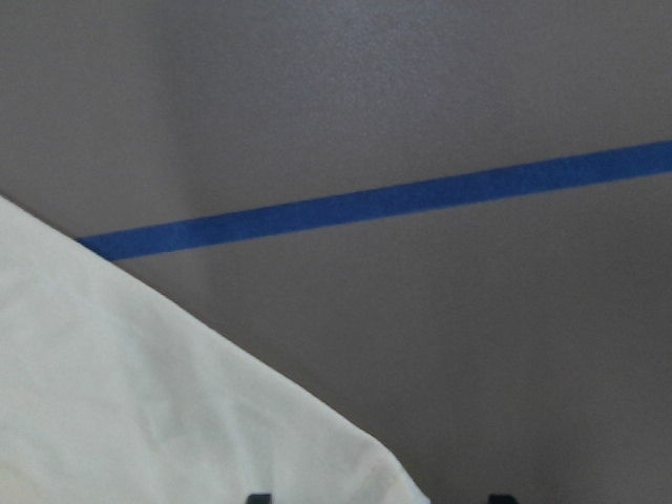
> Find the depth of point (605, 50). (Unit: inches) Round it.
6 inches
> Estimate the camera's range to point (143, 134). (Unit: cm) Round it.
17 centimetres
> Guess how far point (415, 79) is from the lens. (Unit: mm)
162 millimetres
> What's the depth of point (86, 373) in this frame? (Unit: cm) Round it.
17 centimetres
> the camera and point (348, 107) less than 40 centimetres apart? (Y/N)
Y
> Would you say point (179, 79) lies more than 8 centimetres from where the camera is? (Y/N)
Y
